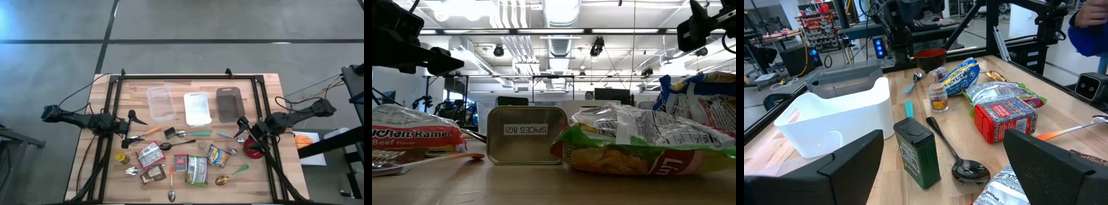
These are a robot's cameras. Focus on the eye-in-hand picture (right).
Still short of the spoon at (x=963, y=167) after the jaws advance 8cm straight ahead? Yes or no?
Yes.
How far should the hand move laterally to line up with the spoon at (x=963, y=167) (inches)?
Right 1.6in.
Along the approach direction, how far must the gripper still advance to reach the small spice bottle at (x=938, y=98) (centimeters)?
28.5cm.
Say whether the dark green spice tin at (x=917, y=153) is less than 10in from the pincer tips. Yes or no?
Yes.
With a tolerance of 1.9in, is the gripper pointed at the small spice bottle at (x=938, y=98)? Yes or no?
No.
